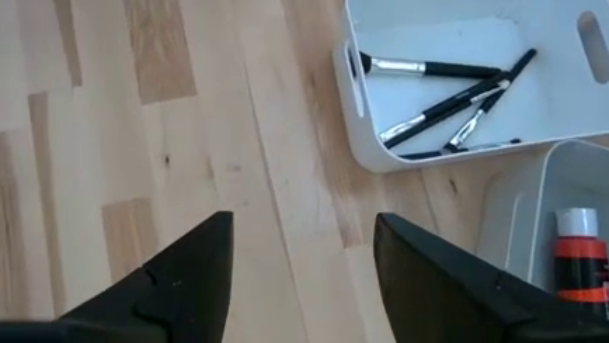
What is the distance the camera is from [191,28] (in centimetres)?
37.6

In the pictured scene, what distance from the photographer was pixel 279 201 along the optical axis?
0.36 metres

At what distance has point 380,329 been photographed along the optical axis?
35.6cm

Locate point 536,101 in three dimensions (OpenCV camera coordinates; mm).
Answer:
(199, -60, 408)

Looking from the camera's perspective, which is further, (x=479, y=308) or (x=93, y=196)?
(x=93, y=196)

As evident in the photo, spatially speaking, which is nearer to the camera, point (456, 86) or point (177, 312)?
point (177, 312)

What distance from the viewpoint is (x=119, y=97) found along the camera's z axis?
356mm

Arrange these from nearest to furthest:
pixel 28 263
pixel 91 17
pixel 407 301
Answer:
pixel 407 301, pixel 28 263, pixel 91 17

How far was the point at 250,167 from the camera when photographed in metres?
0.36

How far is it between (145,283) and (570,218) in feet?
1.24

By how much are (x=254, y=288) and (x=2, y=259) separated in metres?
0.19

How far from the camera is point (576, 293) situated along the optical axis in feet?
1.17

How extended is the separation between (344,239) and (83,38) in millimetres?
270

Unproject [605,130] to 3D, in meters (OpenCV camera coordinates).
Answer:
(0.217, -0.031, 0.348)

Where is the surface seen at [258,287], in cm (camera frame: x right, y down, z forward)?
(-3.5, 8.7, 34.7)

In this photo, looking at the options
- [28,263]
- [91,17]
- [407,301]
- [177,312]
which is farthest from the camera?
[91,17]

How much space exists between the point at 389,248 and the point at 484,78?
34.5 cm

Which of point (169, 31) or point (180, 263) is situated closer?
point (180, 263)

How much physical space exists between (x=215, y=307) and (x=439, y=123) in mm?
338

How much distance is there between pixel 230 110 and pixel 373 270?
0.560ft

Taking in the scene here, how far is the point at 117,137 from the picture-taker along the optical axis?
1.147 ft

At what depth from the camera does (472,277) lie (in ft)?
0.25

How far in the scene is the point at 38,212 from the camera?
1.082ft
